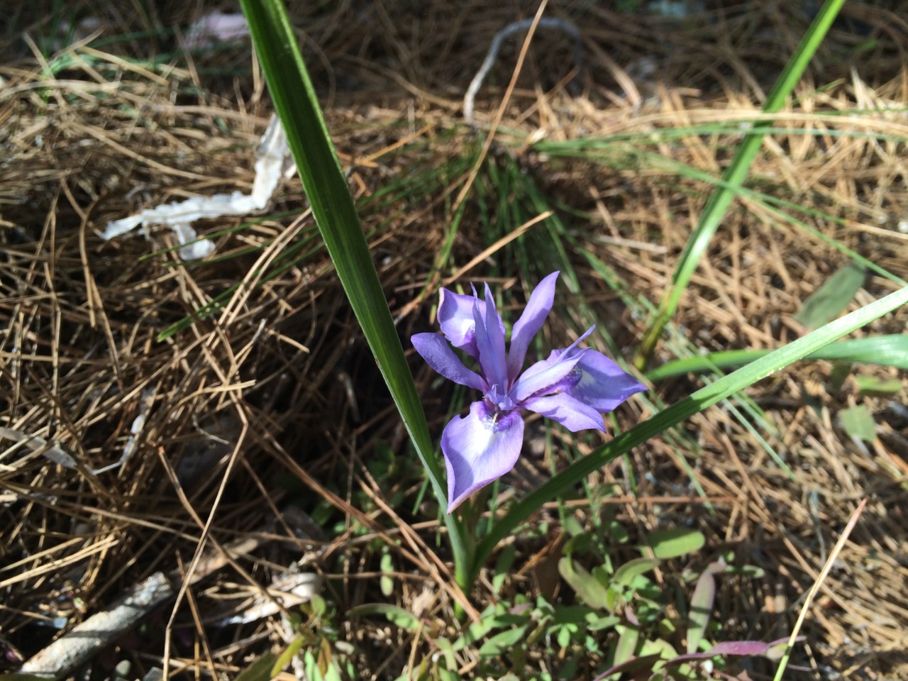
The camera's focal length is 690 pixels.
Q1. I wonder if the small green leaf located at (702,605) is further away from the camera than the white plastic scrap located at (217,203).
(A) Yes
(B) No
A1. B

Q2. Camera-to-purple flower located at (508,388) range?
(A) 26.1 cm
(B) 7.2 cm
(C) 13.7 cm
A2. C

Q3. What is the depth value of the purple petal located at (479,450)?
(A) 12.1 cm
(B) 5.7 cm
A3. A

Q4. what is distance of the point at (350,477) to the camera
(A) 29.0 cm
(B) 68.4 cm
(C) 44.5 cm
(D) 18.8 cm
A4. D

